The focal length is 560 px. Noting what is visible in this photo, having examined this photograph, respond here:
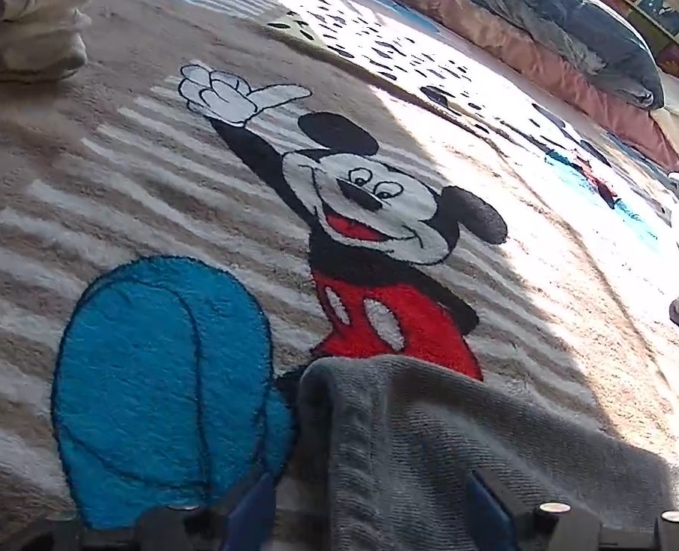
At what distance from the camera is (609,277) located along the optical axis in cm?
41.7

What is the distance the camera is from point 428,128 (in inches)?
18.72

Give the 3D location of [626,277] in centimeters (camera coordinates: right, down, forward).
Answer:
(24.8, -0.5, 44.2)

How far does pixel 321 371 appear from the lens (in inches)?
7.34

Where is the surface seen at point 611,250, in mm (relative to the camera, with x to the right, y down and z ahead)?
(245, -28, 468)

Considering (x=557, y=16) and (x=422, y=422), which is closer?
(x=422, y=422)

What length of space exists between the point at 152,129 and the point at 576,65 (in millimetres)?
1070

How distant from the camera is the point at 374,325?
0.239 m

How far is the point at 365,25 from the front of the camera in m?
0.727

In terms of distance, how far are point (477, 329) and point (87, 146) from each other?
212 mm

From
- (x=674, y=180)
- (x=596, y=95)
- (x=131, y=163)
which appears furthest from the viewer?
(x=596, y=95)

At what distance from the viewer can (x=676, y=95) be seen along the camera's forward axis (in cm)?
125.2

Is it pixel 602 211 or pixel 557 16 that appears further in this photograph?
pixel 557 16

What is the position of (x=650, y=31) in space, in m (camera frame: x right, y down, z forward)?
(0.902, -0.765, 1.381)

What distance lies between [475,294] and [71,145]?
0.729 feet

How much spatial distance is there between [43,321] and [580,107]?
1.158 m

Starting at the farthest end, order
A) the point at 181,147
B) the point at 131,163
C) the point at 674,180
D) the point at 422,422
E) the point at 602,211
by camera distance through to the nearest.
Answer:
the point at 674,180
the point at 602,211
the point at 181,147
the point at 131,163
the point at 422,422

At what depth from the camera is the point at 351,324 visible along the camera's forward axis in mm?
234

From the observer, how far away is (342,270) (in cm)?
25.9

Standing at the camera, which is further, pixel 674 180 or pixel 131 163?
pixel 674 180

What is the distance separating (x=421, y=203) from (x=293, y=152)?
8.6 centimetres

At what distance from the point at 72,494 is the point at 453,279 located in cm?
22.2

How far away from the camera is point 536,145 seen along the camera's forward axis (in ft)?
2.039
